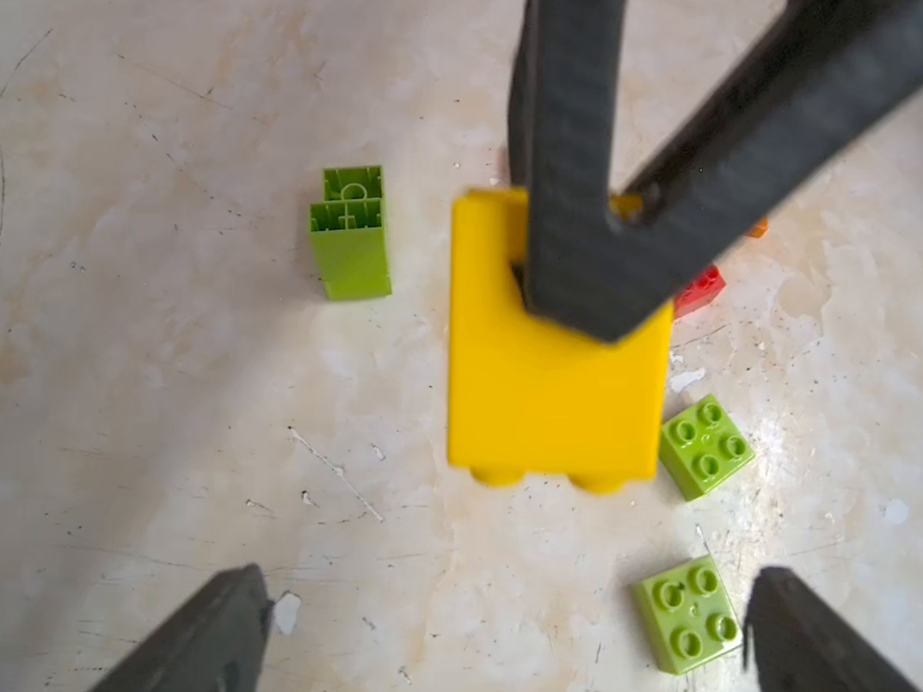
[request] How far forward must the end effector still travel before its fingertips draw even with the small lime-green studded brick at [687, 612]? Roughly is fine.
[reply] 3 in
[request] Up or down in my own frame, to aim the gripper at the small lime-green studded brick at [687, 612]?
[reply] down
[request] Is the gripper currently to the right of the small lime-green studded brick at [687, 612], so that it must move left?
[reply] no
